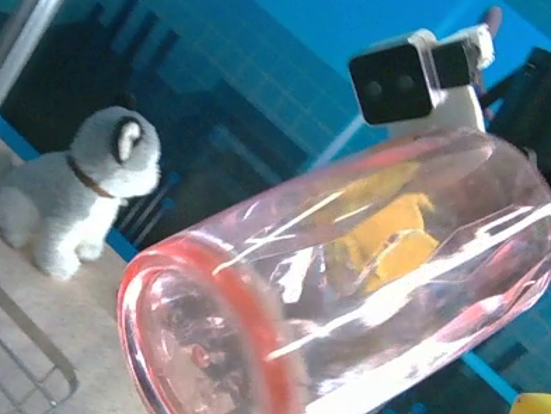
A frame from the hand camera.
depth at the spot at pixel (184, 222):
34 in.
the fuzzy grey-and-white toy dog located at (76, 201) depth estimate:
26 in.
distance camera to the spot at pixel (320, 61):
30 in.
range to the spot at pixel (180, 37):
32 in.
camera depth of the spot at pixel (334, 254):
5 in.
the spot at pixel (282, 258) depth estimate:
5 in.
